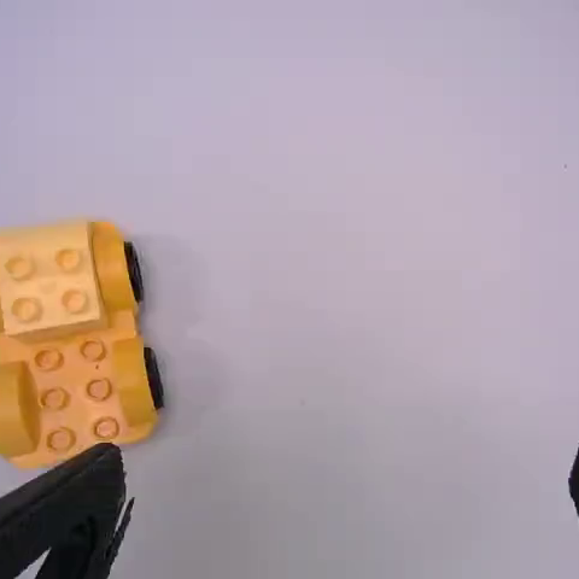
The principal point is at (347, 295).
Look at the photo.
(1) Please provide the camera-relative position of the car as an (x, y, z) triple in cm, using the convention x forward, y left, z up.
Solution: (18.6, 10.3, -3.6)
